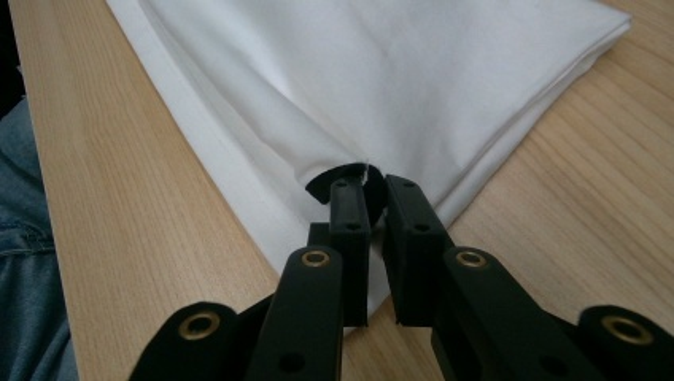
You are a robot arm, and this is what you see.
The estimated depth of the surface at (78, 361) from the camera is 0.117 meters.
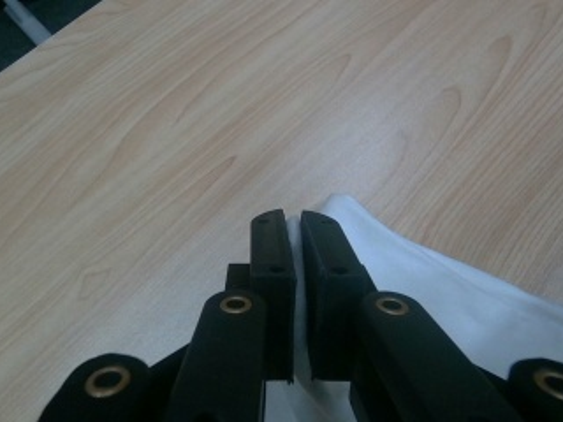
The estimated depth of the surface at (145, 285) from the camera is 0.190 meters.
